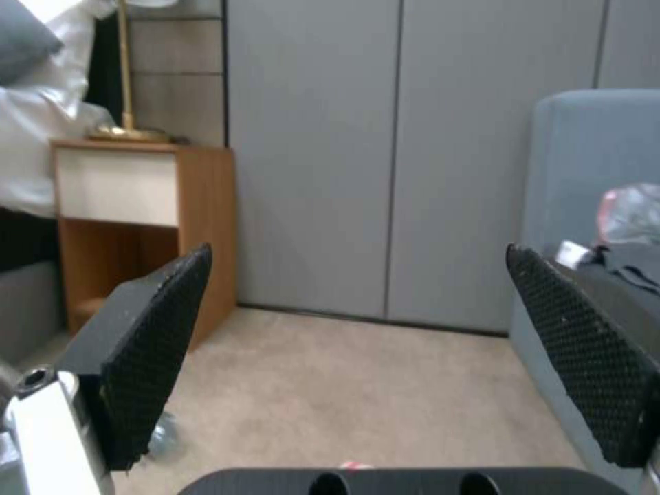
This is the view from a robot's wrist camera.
(1) Estimate the camera's range to pixel column 381, row 218. Measure in centimeters.
Solution: 109.7 centimetres
(2) Camera-to-pixel column 113, row 113 range (centimeters)?
Solution: 112.7 centimetres
(3) Give me the difference in range between pixel column 344, row 110 and pixel column 531, row 375, the first being farther. Measure in centimeters.
Solution: 17.0 centimetres
(4) how far away is pixel column 381, row 218 from pixel column 344, row 110
Measure in centimeters.
Solution: 28.6 centimetres
(5) Which is nearer to us in this shot, pixel column 273, row 322 or pixel column 552, row 221?
Solution: pixel column 552, row 221
(6) Q: distance between pixel column 552, row 221 and pixel column 531, row 375 (centimeters)?
Solution: 31.0 centimetres
(7) Next, the distance between pixel column 435, row 133 and pixel column 273, row 322. Measure in centimeters.
Solution: 69.7 centimetres
(8) What's the z-distance of pixel column 435, row 133 from the camera (centimeters)?
Solution: 101.1 centimetres
